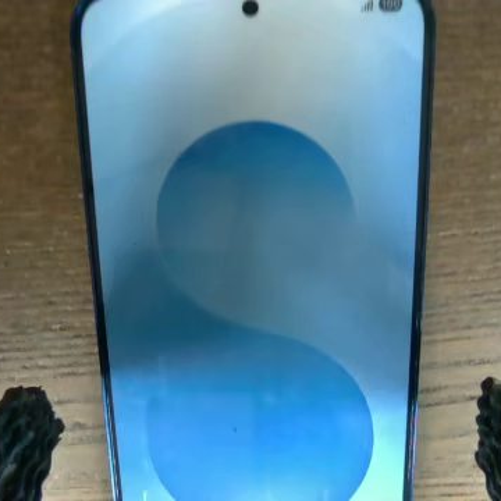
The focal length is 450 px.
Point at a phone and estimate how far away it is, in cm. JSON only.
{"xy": [256, 99], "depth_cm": 9.9}
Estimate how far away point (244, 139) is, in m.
0.10
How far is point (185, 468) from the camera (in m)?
0.12
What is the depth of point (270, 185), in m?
0.10
